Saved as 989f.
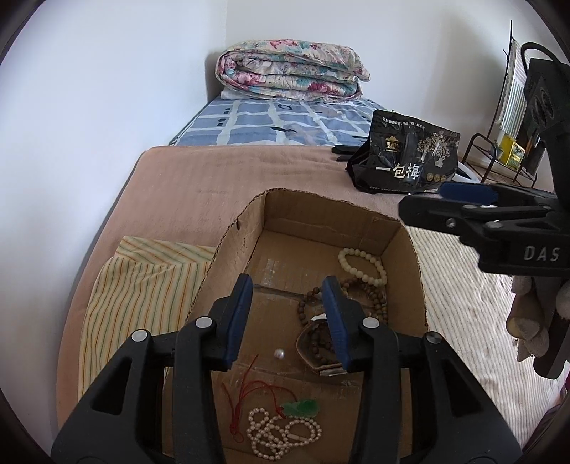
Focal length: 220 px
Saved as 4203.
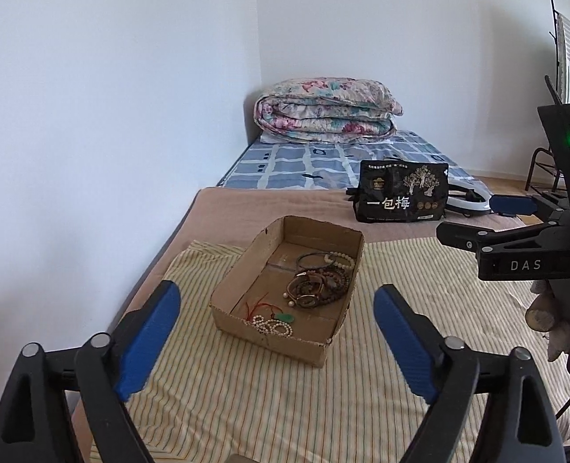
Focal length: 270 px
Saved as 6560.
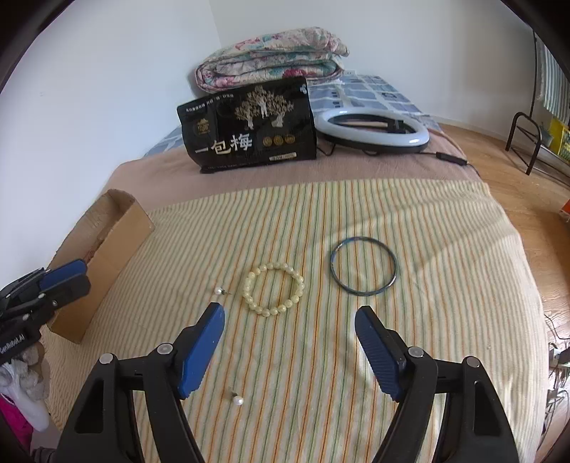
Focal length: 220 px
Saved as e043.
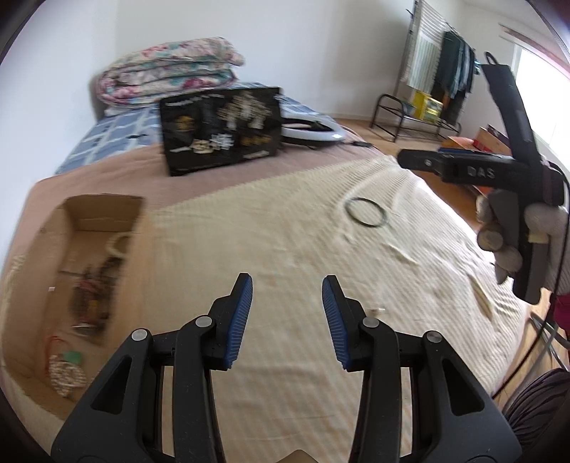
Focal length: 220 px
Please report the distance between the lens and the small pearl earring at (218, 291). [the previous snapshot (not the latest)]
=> 0.221 meters.
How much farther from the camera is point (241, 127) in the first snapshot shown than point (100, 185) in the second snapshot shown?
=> 0.253 meters.
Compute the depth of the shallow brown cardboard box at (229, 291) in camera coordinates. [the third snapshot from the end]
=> 0.395 meters.
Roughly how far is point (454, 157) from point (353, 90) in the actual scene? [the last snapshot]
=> 2.141 meters.
